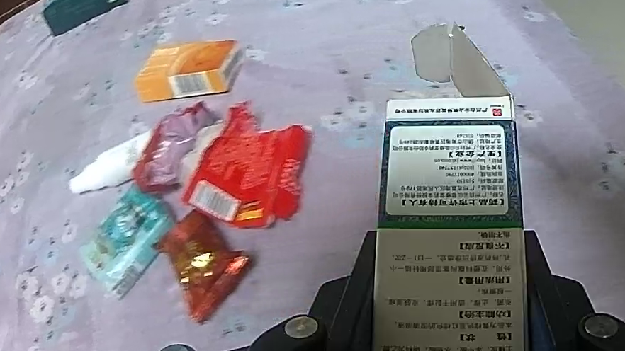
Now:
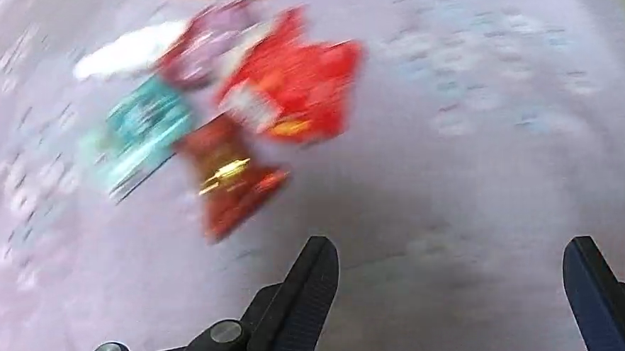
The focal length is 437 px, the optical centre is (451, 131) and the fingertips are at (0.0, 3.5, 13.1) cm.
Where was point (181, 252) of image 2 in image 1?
[176, 336]
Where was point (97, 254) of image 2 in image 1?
[108, 346]
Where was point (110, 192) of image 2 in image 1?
[112, 290]
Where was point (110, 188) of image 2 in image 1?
[111, 287]
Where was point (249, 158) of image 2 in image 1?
[219, 248]
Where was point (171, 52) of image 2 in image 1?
[143, 161]
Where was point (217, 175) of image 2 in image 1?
[191, 266]
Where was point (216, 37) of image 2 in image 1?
[179, 141]
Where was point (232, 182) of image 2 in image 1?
[205, 270]
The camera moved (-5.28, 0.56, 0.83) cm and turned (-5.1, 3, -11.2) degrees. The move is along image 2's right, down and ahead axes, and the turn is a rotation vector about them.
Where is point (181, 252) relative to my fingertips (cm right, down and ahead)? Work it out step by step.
Match in image 1: (176, 336)
Lens distortion: too large to triangulate
Depth ≈ 20.1 cm
Right of the camera ≈ -14.9 cm
Down from the camera ≈ 6.7 cm
From the fingertips = (right, down, depth) − fingertips = (-14.9, 6.7, 20.1) − (0.0, 3.5, 13.1) = (-14.9, 3.2, 7.0) cm
Between the fingers? no
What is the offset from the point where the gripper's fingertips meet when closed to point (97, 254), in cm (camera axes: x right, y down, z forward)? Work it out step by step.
Match in image 1: (108, 346)
Lens distortion: too large to triangulate
Depth ≈ 18.6 cm
Right of the camera ≈ -20.9 cm
Down from the camera ≈ 7.3 cm
From the fingertips = (right, down, depth) − fingertips = (-20.9, 7.3, 18.6) − (0.0, 3.5, 13.1) = (-20.9, 3.8, 5.5) cm
Between the fingers? no
